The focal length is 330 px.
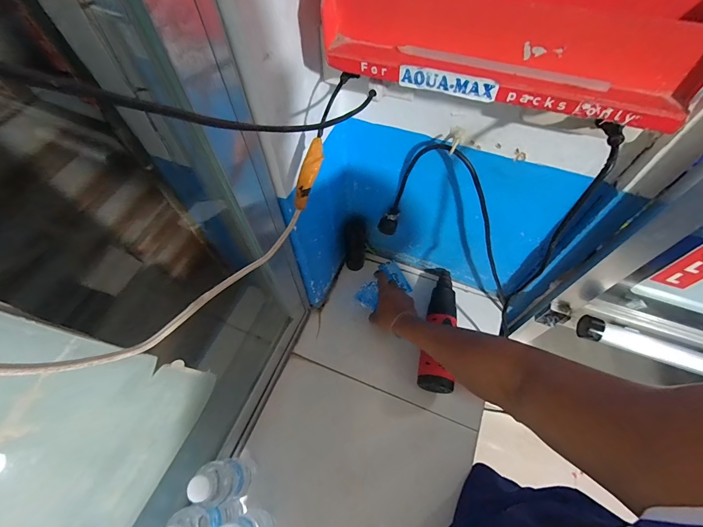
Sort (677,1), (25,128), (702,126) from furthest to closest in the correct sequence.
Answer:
(25,128)
(702,126)
(677,1)

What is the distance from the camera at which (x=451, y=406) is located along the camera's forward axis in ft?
2.177

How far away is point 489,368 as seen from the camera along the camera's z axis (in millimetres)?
438

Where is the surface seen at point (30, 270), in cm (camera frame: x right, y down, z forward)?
(-43.1, 0.9, 44.2)

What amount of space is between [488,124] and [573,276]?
324 millimetres

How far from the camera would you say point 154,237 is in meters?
0.631

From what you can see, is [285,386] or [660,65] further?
[285,386]

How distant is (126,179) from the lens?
0.533m

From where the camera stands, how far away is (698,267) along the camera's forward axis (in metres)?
0.449

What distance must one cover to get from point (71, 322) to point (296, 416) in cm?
42.4

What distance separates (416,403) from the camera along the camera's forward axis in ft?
2.209

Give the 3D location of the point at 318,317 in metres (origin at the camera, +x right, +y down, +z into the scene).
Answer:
(-0.077, 0.125, 0.763)

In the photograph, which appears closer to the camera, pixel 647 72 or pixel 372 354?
pixel 647 72

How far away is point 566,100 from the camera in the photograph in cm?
26.8

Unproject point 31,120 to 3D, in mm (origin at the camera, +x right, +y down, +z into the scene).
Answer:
(-391, -175, 403)

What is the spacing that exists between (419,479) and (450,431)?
10.5cm

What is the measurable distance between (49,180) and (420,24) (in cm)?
49.6

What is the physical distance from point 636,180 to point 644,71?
0.198 m

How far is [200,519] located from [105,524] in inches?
5.97

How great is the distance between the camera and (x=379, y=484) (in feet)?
2.069

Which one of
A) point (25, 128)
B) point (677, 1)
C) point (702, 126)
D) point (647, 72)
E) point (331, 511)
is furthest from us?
point (331, 511)

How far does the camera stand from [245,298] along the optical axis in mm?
774

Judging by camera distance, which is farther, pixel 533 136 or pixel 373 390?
pixel 373 390
